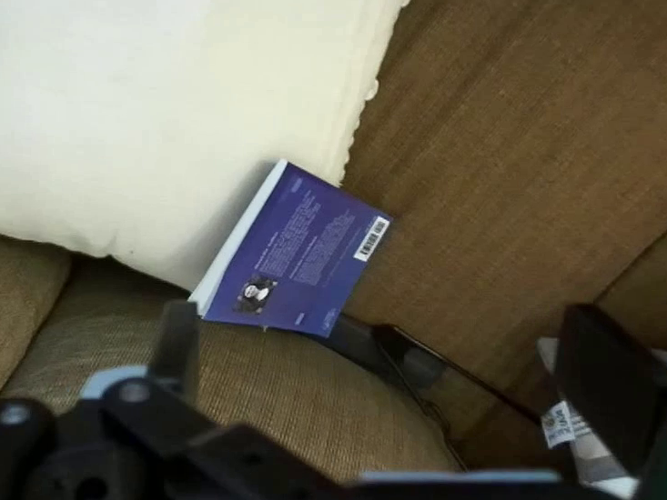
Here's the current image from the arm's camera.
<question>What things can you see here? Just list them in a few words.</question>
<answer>Book, cream pillow, brown couch, dark cord, gripper parts</answer>
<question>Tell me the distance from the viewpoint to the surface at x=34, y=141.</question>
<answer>20.4 inches</answer>
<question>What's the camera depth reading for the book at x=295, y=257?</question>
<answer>24.9 inches</answer>
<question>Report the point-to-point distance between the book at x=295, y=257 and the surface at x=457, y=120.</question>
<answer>8.8 inches</answer>
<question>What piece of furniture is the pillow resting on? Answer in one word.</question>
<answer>Couch</answer>
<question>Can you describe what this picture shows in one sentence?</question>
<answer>A purple-blue book with a barcode on its back cover rests against a cream pillow on a brown fabric couch, with dark gripper parts in the foreground.</answer>
